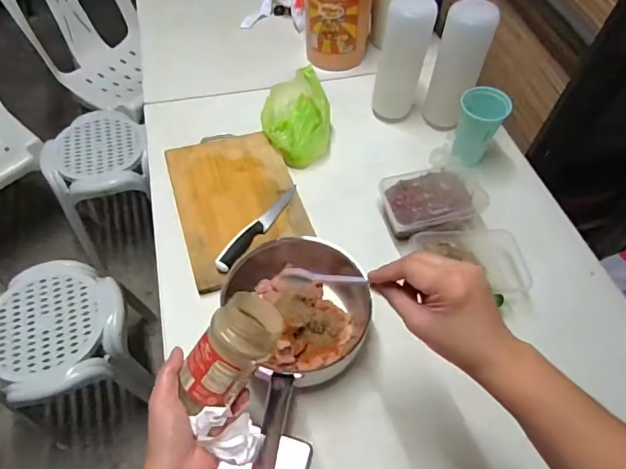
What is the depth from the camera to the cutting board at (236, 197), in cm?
79.2
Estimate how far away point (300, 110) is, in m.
0.819
